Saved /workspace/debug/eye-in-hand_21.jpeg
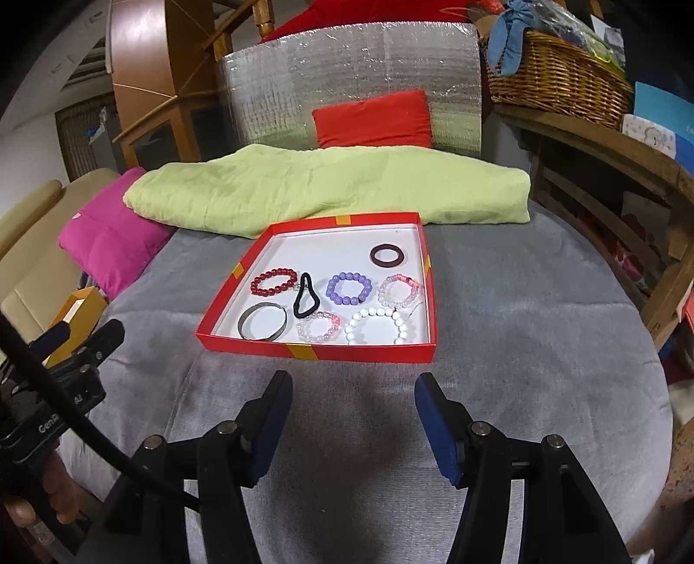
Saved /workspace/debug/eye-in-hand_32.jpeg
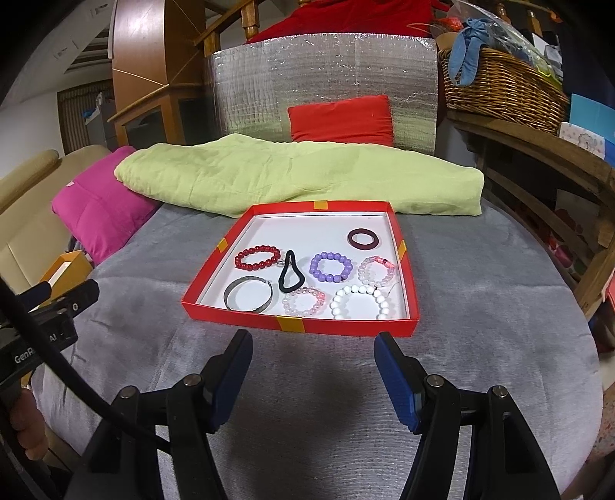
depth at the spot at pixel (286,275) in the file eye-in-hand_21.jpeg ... 37 centimetres
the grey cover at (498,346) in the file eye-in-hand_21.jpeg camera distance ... 25 centimetres
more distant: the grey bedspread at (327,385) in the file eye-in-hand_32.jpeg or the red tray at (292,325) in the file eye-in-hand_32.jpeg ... the red tray
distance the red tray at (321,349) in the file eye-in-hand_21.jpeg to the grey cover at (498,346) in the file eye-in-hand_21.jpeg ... 18 centimetres
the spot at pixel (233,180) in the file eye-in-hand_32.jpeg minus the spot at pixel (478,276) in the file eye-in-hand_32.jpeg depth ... 17 centimetres
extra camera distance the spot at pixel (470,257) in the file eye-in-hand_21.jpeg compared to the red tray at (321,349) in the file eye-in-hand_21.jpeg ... 12 centimetres
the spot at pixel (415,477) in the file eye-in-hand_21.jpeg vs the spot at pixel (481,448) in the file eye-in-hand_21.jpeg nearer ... the spot at pixel (481,448) in the file eye-in-hand_21.jpeg
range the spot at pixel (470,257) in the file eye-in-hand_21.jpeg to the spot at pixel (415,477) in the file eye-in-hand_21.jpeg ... 31 centimetres
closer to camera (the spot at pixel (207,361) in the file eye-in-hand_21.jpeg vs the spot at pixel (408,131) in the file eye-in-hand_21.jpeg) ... the spot at pixel (207,361) in the file eye-in-hand_21.jpeg
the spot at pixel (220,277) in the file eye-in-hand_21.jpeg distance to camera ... 41 centimetres
